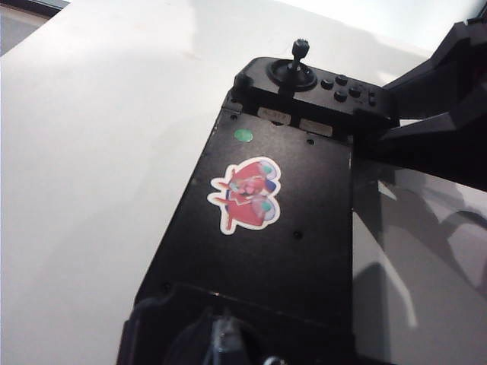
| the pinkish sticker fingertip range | 8 cm |
